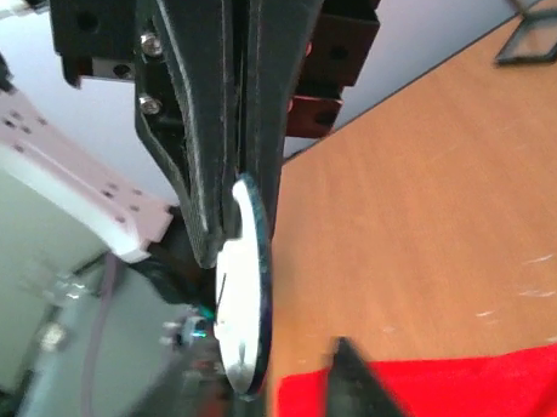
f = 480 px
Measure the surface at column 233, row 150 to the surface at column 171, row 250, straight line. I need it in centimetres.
Close to 40.0 centimeters.
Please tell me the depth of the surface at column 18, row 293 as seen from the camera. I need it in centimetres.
The surface at column 18, row 293 sits about 109.0 centimeters away.
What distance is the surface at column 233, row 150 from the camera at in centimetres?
That's 10.2 centimeters.
